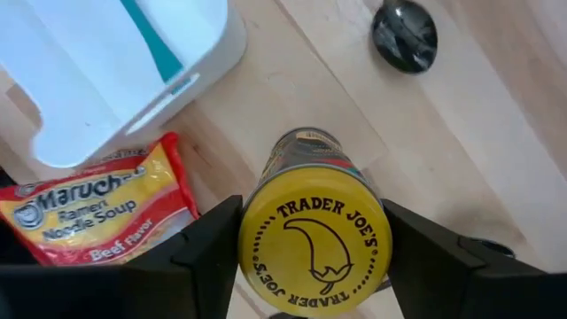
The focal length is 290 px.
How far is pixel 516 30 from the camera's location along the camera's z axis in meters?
0.190

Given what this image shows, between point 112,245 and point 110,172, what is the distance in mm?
53

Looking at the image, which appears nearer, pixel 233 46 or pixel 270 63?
pixel 233 46

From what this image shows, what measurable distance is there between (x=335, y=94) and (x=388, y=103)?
39 mm

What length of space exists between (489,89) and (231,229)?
208 mm

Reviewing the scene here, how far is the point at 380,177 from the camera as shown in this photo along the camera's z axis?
221 millimetres

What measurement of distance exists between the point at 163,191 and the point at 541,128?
0.276 metres

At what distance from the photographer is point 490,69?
19.6 centimetres

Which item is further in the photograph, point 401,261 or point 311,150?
point 311,150

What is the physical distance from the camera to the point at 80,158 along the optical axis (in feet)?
0.550

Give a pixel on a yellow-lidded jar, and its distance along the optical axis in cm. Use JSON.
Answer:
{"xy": [312, 241], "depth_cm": 8.3}

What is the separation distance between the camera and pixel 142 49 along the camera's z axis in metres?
0.215

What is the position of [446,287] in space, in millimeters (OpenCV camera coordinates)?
(37, 29, 64)

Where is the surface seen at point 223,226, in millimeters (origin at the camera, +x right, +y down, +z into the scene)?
(-16, 18, 79)

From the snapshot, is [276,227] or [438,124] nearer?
[276,227]

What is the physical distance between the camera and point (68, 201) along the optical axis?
20.3cm

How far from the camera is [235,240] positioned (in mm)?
89

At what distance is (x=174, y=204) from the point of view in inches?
8.45
